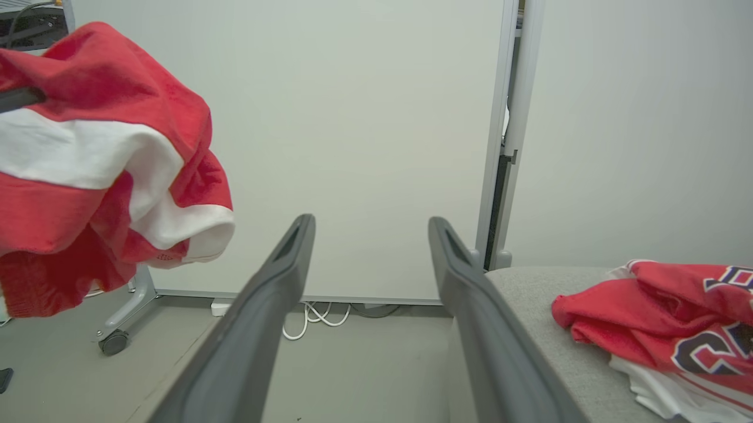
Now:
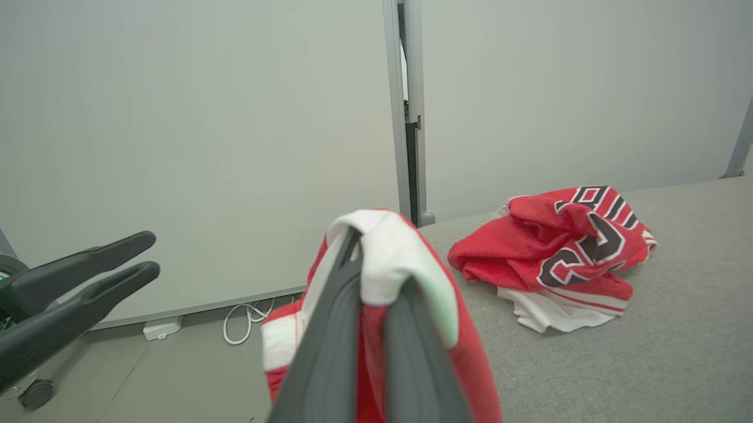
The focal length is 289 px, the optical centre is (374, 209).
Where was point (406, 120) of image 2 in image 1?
[501, 151]
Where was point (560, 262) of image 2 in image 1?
[705, 346]
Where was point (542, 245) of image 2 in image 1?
[678, 323]
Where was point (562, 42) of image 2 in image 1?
[688, 94]
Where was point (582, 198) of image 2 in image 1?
[734, 280]
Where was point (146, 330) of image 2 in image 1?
[213, 306]
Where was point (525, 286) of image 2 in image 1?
[653, 364]
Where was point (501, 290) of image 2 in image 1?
[617, 360]
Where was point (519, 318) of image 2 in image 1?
[637, 396]
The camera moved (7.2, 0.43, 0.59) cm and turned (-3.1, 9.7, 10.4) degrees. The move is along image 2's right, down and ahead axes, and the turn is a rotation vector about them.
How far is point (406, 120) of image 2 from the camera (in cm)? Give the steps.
Same point in image 1: (501, 151)
Lens distortion: small
Without the rotation = (501, 151) rotated by (3.1, -9.7, -10.4) degrees = (435, 121)
Parallax in x = 435 - 406 = 29 px
Pixels from centre = 435 - 374 = 61 px
Depth = (focal length × move right - pixels from centre × move ahead) / parallax = (289 × 7.2 - 61 × 0.59) / 29 = (2080.8 - 35.99) / 29 = 2044.81 / 29 = 70.5 cm
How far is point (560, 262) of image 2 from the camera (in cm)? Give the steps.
Same point in image 1: (705, 346)
Lens distortion: too large to triangulate
Depth by eye ≈ 24.3 cm
